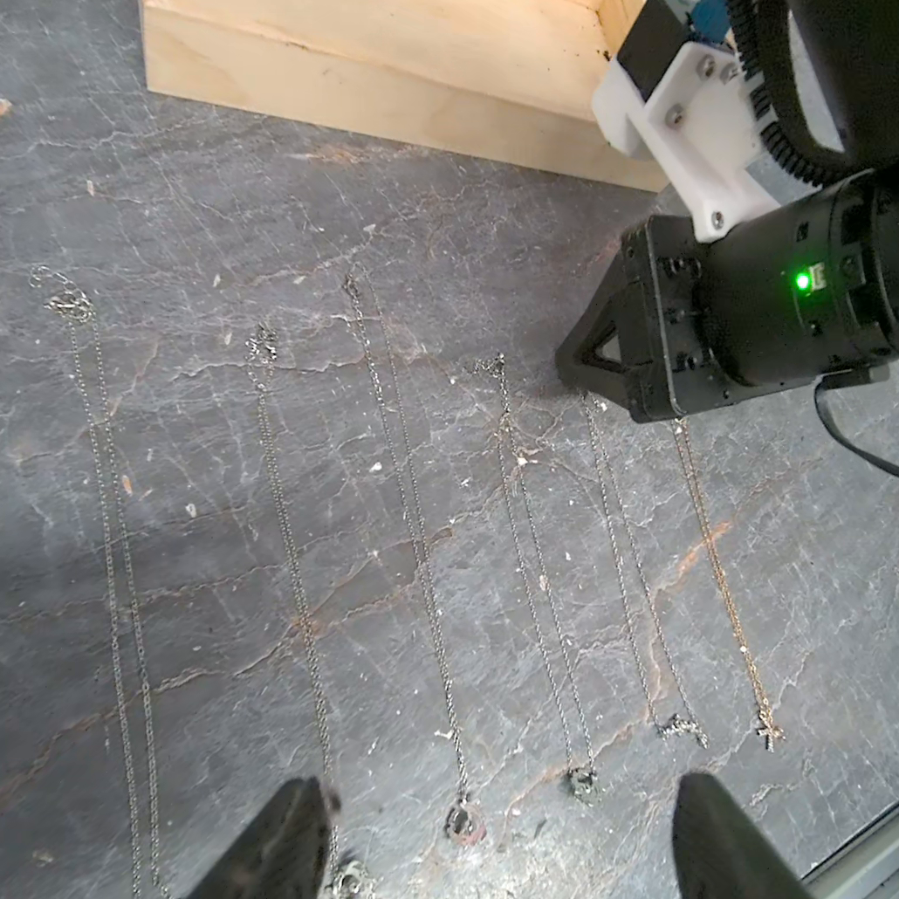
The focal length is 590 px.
the jewelry display stand @ (367, 67) L/R of the fingertips ... left
tool tip to the jewelry display stand @ (367, 67) along axis ... 0.25 m
Cam view up-or-down from the tool axis for the jewelry display stand @ (367, 67) ... up
